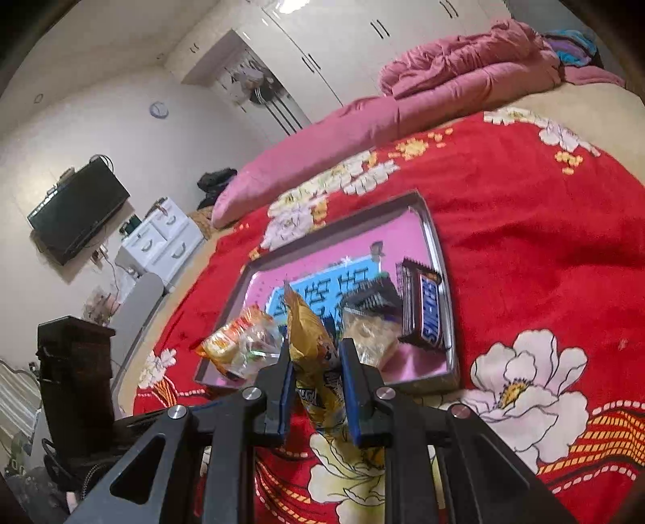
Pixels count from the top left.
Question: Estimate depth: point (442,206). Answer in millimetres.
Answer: 262mm

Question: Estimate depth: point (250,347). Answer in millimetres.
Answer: 221mm

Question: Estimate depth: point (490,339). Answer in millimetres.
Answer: 142mm

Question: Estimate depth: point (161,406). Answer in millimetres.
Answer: 320mm

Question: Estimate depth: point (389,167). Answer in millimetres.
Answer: 391mm

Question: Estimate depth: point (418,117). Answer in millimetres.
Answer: 488mm

